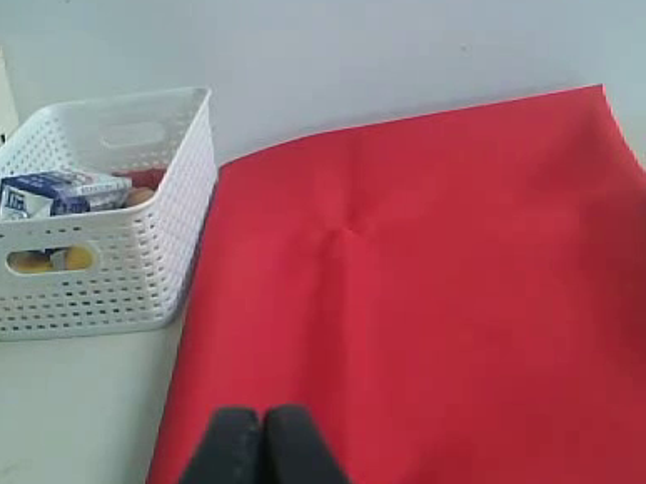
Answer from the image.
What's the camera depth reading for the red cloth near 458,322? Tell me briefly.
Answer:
45.5 cm.
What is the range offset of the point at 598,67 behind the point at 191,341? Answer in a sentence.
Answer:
The point at 598,67 sits 19.8 cm further back.
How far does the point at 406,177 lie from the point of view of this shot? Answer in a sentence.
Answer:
The depth is 59.4 cm.
